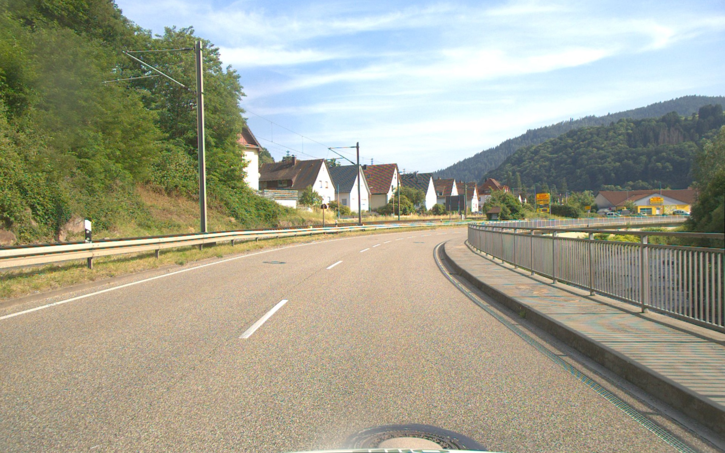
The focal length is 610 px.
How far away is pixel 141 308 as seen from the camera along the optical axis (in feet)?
33.4

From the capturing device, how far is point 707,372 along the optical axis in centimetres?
568

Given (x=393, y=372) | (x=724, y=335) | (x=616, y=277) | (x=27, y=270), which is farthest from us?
(x=27, y=270)

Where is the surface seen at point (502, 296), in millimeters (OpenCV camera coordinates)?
(2725, 1424, 12452)

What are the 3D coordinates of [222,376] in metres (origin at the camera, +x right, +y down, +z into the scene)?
(-1.43, 1.44, 5.99)

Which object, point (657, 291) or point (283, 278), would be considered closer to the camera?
point (657, 291)

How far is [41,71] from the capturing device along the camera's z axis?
84.7 ft

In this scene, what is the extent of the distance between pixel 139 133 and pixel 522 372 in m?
34.0

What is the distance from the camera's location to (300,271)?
59.1 ft

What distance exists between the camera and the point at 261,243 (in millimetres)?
29191

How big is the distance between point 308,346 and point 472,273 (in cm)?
1000

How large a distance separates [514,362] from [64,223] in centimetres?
2425

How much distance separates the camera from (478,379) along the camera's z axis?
604 centimetres

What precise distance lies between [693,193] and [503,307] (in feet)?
245

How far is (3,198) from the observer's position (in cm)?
2302

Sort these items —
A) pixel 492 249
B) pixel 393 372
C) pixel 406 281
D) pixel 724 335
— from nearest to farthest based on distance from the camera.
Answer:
1. pixel 393 372
2. pixel 724 335
3. pixel 406 281
4. pixel 492 249

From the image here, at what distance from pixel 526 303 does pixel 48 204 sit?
22029mm

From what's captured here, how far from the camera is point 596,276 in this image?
37.4ft

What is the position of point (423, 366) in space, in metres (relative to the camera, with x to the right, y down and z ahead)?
(0.58, 1.45, 6.45)

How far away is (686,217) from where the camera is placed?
209 feet

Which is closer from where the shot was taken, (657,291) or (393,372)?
(393,372)

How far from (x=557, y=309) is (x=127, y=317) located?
6.65 m

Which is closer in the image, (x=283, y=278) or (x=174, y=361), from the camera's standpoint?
(x=174, y=361)
